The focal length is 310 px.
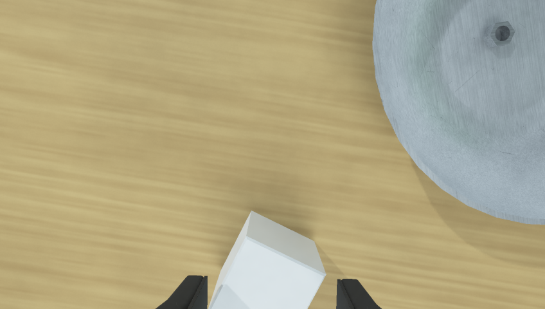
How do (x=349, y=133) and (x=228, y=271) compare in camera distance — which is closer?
(x=228, y=271)

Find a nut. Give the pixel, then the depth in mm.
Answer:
[504, 31], 182 mm

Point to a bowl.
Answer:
(468, 98)

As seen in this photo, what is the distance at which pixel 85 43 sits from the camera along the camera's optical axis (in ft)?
0.616

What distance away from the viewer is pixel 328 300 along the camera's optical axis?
20.7cm

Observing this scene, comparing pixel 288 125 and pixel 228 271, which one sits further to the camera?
pixel 288 125

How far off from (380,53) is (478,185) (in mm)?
92

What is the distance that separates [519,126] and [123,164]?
0.249m

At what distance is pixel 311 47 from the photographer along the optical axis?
0.189 m

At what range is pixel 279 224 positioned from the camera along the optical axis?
0.655ft

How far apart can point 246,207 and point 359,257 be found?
0.270 feet

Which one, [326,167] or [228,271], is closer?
[228,271]

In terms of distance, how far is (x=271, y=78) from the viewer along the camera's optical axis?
191 mm

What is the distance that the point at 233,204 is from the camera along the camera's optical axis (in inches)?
7.86

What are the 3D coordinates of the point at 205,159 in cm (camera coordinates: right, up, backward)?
(-4.2, -0.3, -19.6)

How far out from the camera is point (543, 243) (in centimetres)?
20.4

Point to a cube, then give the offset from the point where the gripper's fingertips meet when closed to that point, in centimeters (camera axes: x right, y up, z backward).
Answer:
[268, 269], offset (-0.2, 0.9, -0.9)

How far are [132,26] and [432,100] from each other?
18.8 cm

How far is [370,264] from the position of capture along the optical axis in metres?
0.205

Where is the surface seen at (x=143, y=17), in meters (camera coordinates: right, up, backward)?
(-0.078, 0.083, -0.186)
